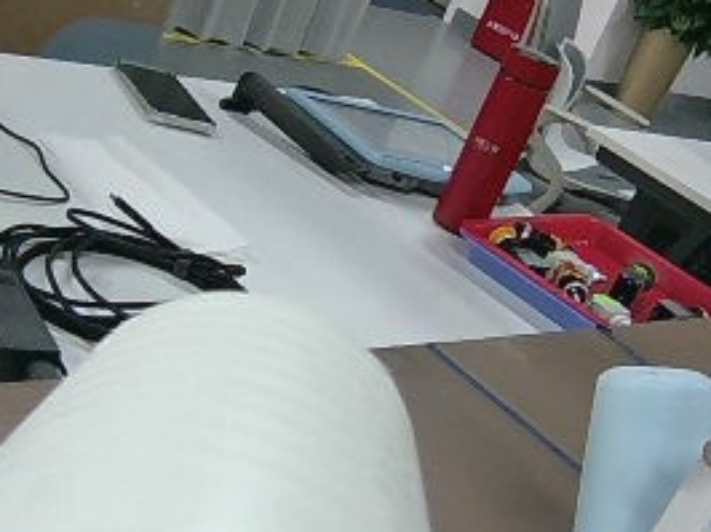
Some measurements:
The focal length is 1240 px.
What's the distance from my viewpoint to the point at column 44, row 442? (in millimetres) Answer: about 147 millimetres
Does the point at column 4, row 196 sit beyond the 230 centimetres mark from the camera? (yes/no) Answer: no
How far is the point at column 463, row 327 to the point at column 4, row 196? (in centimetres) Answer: about 44.6 centimetres
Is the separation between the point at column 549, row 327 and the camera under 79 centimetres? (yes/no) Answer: no
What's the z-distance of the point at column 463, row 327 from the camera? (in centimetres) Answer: about 120.2 centimetres
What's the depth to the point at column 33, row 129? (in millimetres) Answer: about 1211 millimetres
